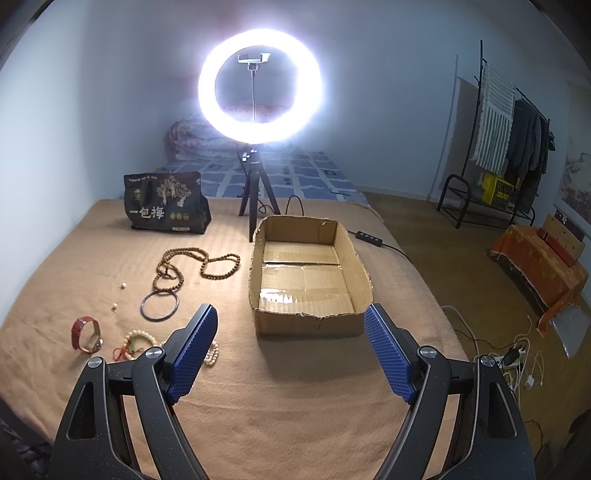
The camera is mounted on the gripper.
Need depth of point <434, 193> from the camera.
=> It's about 1.890 m away.
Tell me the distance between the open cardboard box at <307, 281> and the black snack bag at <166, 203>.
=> Around 0.378 m.
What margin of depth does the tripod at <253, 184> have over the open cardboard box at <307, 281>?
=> 0.090 m behind.
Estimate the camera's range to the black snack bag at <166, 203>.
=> 0.485 m or so.
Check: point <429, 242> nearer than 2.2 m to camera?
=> Yes.
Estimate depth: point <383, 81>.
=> Close to 1.333 m.
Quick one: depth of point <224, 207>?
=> 0.642 m, roughly.
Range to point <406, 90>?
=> About 1.357 m.
